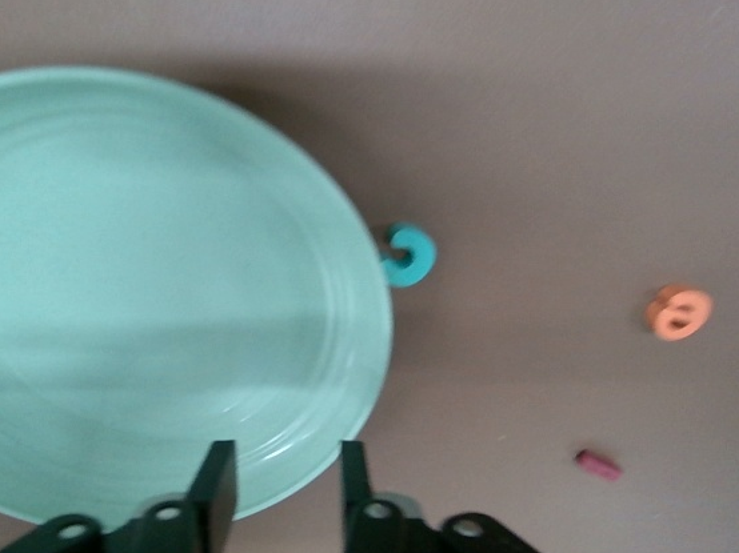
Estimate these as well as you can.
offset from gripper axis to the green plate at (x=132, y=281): Left: 0.062 m, up: 0.056 m.
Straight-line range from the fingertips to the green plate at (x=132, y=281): 0.093 m.
